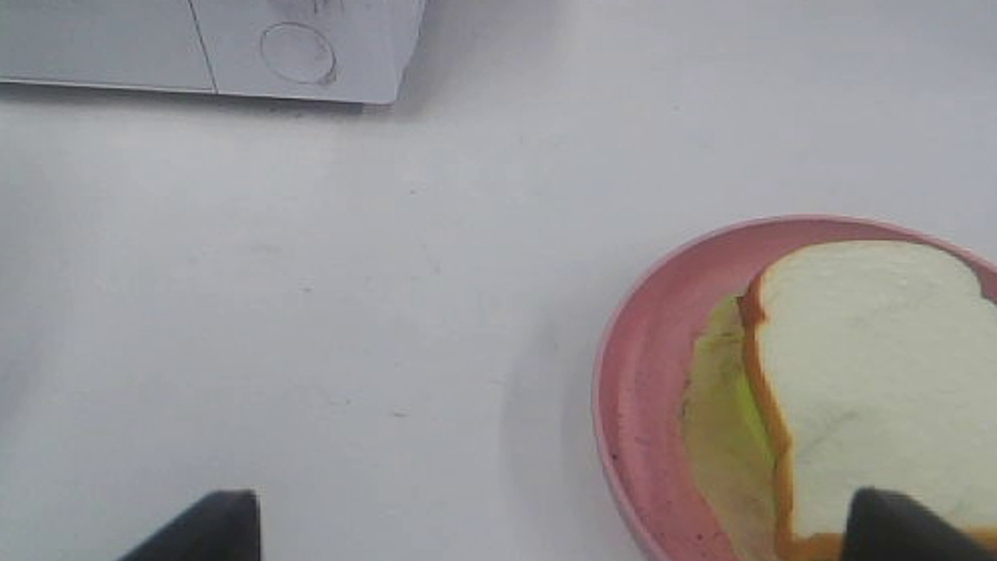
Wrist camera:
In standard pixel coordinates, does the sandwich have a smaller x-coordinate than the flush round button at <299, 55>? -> no
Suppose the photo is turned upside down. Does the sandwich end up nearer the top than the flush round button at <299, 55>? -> yes
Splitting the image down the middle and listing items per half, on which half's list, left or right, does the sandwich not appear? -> left
